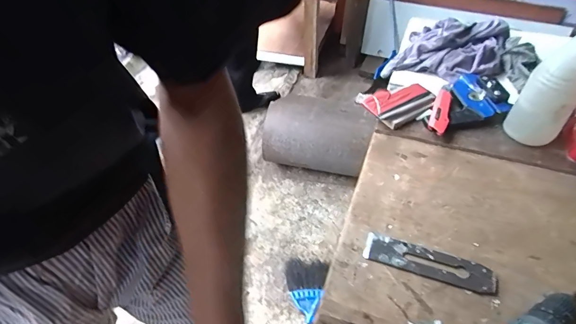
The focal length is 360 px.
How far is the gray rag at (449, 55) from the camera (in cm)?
86.3
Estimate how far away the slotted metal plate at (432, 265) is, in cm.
51.6
